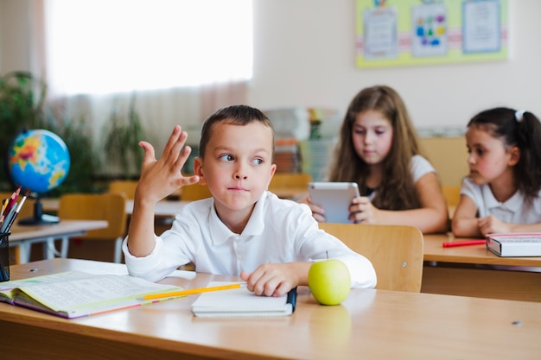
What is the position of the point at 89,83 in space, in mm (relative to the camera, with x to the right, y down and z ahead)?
(-1866, -997, 6176)

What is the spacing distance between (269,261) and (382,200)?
1059mm

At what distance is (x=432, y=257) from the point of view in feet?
5.80

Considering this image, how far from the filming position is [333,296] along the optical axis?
1.06 m

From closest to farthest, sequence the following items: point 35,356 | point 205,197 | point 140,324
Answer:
point 140,324, point 35,356, point 205,197

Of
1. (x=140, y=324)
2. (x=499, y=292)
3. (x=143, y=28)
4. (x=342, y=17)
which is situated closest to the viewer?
(x=140, y=324)

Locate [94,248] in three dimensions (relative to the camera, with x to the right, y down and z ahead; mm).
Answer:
(-1080, 419, 3680)

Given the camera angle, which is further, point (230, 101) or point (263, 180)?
point (230, 101)

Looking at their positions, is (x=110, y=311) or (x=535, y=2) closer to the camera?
(x=110, y=311)

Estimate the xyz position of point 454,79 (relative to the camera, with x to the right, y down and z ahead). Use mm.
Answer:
(1368, -747, 4465)

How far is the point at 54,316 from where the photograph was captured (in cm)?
102

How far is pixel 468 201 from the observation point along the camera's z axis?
230 cm

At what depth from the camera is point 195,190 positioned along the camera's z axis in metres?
3.96

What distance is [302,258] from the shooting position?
4.73 feet

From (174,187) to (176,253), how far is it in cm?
26

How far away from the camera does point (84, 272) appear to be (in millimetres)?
1401

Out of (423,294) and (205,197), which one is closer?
(423,294)

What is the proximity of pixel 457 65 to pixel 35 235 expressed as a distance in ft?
10.6

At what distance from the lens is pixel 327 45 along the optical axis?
16.1ft

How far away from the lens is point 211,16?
5.48 meters

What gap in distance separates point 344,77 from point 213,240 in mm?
3608

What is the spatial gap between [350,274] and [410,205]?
1.26 metres

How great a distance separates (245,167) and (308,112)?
10.7ft
